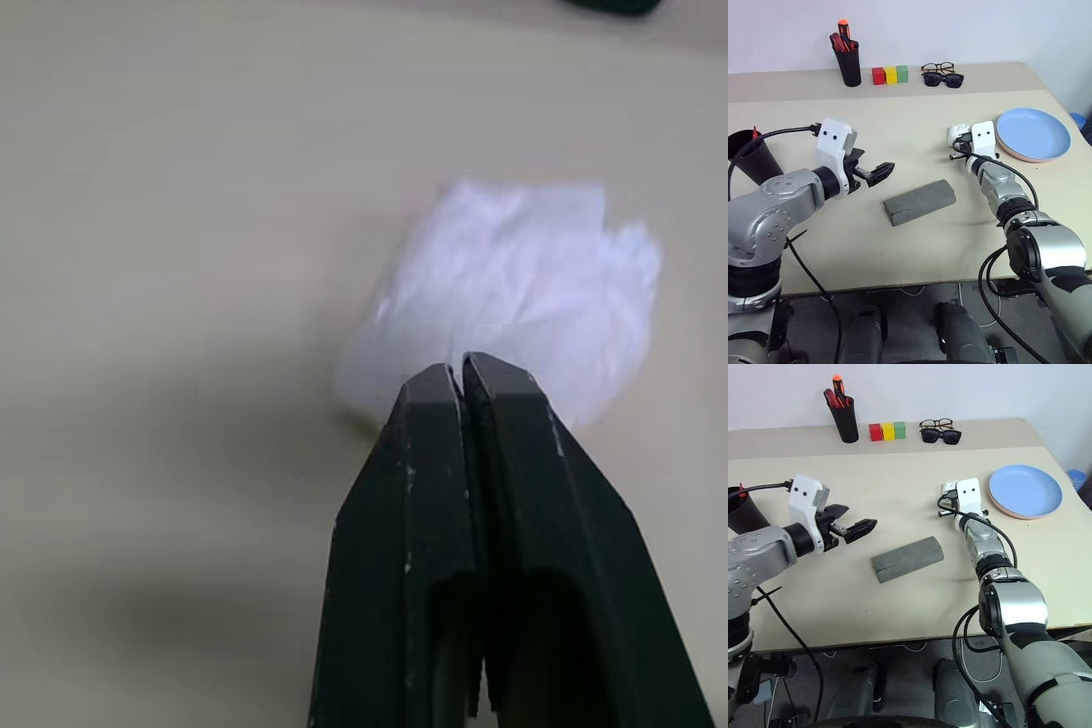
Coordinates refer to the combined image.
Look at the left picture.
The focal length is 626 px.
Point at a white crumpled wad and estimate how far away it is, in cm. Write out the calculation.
Location: (506, 294)
Endpoints: (373, 300), (652, 311)
Apparent size = sqrt((652 - 373)^2 + (311 - 300)^2) = 279 px
True size ≈ 5.6 cm
Distance from the camera = focal length * true size / apparent size = 626 * 5.6 / 279 = 12.6 cm
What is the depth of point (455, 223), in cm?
13.1
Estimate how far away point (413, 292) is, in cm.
12.5
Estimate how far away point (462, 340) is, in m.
0.118
